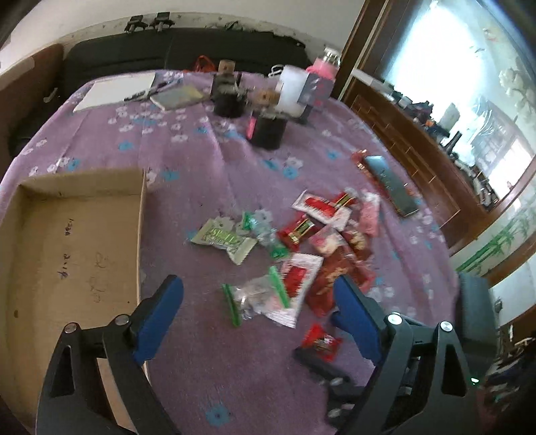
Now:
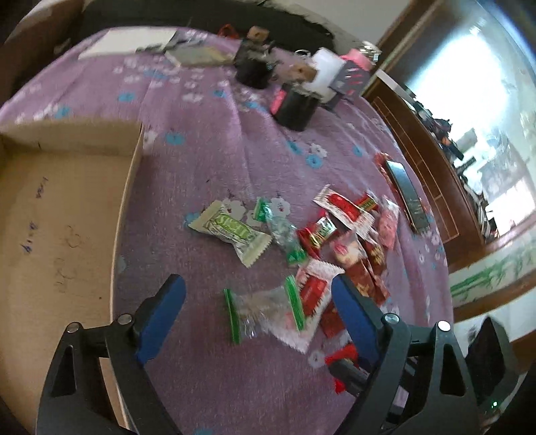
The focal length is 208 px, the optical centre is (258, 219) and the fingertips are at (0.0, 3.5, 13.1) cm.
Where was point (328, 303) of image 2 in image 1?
[311, 286]
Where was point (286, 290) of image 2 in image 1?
[269, 278]
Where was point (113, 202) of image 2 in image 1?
[131, 230]
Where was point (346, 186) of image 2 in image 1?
[323, 188]
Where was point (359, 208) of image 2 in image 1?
[335, 205]
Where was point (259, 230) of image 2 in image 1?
[246, 236]
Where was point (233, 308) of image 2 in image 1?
[231, 298]
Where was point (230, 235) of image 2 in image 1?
[222, 242]
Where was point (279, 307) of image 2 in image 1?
[265, 292]
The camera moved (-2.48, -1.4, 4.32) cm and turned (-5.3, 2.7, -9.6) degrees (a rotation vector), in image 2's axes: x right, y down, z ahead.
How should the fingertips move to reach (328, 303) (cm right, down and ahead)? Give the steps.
Same point in image 1: (311, 286)
Lens distortion: too large to triangulate
Depth ≈ 15.5 cm
Right of the camera ≈ 5.9 cm
Down from the camera ≈ 7.0 cm
From the fingertips = (right, down, depth) - fingertips = (5.9, 7.0, 15.5) - (0.0, 3.5, 13.1) = (5.9, 3.5, 2.4) cm
Between the fingers? no
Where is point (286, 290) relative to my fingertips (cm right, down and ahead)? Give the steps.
Same point in image 1: (269, 278)
Lens distortion: small
Corrected for the turn = (269, 278) rotated by (5.3, -2.7, 9.6) degrees = (251, 258)
Disparity in x = 251 - 286 = -35 px
Pixels from centre = 251 - 258 = -7 px
Depth = (focal length × move right - pixels from centre × move ahead) / disparity = (208 × (-2.48) - (-7) × 4.32) / (-35) = (-515.84 - (-30.24)) / (-35) = -485.6 / (-35) = 13.9 cm
Right of the camera ≈ 2.0 cm
Down from the camera ≈ 5.0 cm
From the fingertips = (right, down, depth) - fingertips = (2.0, 5.0, 13.9) - (0.0, 3.5, 13.1) = (2.0, 1.5, 0.8) cm
Between the fingers? maybe
